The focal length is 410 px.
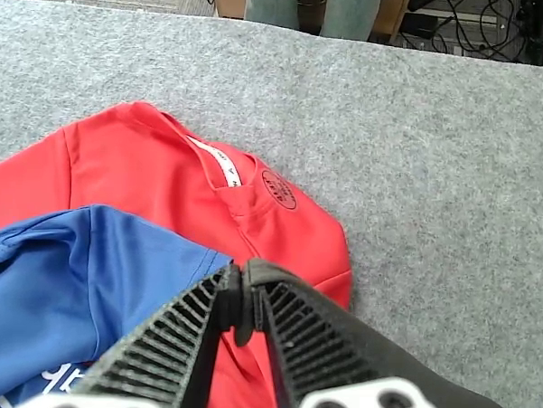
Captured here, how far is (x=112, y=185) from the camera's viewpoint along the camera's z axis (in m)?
0.286

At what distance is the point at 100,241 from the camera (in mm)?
256

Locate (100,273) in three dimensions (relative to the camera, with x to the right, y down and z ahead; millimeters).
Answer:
(-106, 43, 253)

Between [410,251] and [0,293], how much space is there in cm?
25.0

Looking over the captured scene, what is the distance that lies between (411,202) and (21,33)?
353mm

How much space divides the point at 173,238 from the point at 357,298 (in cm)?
12.8

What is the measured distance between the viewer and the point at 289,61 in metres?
0.326

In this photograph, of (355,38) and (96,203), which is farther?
(355,38)

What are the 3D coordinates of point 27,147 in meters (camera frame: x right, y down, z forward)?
(-0.184, -0.042, 0.311)

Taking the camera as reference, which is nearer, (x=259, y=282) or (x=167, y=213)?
(x=259, y=282)

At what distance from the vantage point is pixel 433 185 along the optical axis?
0.958ft

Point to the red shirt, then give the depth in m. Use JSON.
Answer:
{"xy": [165, 182], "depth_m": 0.283}

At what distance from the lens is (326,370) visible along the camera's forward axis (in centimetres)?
8.7

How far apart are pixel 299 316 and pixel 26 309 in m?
0.189

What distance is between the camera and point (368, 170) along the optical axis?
298mm

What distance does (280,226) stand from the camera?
24.4cm

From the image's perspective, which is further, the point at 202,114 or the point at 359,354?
the point at 202,114

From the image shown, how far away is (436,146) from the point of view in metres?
0.300
